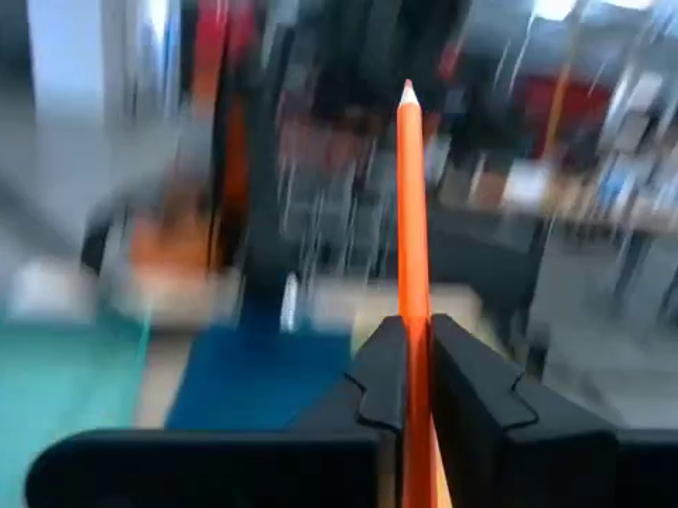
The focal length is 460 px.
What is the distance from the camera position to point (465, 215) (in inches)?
89.67

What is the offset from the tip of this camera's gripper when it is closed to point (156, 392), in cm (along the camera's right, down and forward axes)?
(-22.6, 14.1, 42.7)

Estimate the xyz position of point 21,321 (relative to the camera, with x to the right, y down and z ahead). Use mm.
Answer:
(-385, 82, 578)

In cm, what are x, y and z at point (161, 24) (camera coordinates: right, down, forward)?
(-154.1, -200.8, 408.1)

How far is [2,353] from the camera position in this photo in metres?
0.559

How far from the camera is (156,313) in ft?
2.142

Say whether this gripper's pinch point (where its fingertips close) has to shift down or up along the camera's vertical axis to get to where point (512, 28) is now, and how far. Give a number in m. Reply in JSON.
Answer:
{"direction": "up", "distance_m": 1.570}

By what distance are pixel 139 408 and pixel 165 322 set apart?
15.3 cm

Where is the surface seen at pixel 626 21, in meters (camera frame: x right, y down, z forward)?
(1.970, -1.594, 2.980)

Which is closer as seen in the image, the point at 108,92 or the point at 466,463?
the point at 466,463

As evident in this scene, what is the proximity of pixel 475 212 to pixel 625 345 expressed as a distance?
126.9 centimetres

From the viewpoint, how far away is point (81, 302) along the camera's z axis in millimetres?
621

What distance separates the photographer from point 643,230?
2866 mm

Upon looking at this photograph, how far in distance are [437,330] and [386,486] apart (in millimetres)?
58

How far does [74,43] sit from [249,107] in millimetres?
4690

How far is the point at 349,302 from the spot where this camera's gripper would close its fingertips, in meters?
0.674

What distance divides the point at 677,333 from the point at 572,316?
0.700 meters

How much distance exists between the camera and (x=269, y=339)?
63.3 centimetres

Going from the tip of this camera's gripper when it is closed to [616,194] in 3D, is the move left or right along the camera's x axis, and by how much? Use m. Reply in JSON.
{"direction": "right", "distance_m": 1.629}

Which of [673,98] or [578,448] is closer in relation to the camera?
[578,448]

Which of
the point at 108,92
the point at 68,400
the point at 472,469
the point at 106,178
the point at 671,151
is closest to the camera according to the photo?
the point at 472,469

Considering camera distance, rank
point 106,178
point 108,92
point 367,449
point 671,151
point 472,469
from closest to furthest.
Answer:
point 367,449, point 472,469, point 671,151, point 106,178, point 108,92

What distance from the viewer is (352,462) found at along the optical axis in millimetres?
35

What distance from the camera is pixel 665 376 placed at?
232.9cm

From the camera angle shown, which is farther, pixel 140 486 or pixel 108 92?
pixel 108 92

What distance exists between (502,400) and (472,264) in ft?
7.066

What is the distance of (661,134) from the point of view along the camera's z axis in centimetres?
300.0
